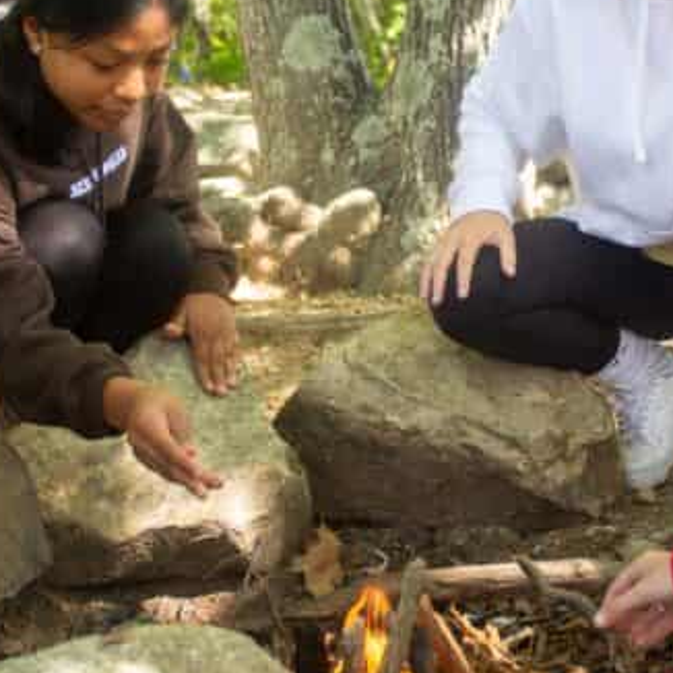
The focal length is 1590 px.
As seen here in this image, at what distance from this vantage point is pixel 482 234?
129 inches

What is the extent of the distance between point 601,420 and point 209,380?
0.83 metres

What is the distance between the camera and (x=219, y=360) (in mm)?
3360

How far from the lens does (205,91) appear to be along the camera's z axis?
12.3m

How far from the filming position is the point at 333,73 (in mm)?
6284

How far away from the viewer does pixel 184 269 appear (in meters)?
3.55

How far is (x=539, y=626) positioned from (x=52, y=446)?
104 cm

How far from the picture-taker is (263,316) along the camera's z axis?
5379 mm

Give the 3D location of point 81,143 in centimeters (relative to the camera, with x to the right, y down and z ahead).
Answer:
(-54, -41, 339)

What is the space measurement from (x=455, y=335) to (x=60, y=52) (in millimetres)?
1004

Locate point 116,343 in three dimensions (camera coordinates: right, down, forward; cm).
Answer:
(-50, 2, 363)

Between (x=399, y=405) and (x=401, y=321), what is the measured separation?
0.29 metres

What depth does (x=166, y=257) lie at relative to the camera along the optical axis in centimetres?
354

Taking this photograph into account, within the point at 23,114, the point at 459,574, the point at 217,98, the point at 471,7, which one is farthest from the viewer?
the point at 217,98

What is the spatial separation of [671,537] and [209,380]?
1000 millimetres

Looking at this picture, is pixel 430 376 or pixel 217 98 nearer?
pixel 430 376

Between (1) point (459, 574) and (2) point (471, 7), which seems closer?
(1) point (459, 574)

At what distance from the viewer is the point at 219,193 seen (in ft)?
21.5

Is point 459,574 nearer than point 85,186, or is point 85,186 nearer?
point 459,574

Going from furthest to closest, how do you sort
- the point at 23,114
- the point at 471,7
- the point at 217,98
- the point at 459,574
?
the point at 217,98, the point at 471,7, the point at 23,114, the point at 459,574

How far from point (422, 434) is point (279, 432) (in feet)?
1.17

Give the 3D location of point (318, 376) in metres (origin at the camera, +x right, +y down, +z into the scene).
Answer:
(-0.04, 0.09, 3.42)

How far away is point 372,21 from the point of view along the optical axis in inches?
661
